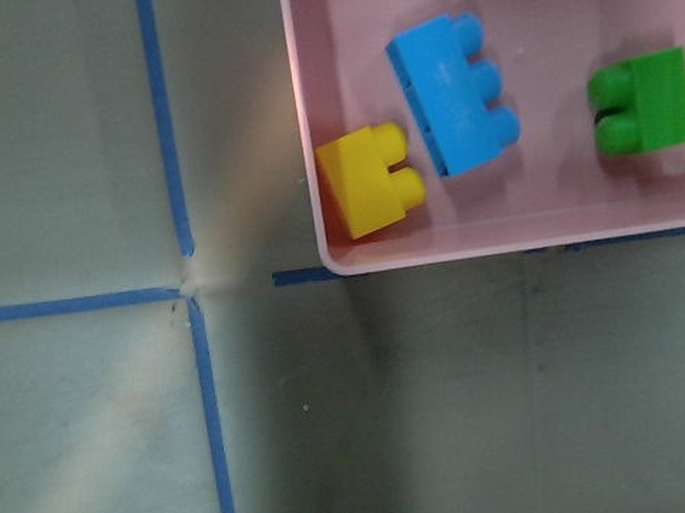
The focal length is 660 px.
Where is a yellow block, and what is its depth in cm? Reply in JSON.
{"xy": [373, 195], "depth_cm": 42.1}
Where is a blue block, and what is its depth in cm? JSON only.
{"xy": [450, 91], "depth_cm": 41.5}
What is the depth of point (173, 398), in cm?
46.4
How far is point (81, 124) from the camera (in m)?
0.43
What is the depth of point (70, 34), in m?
0.42
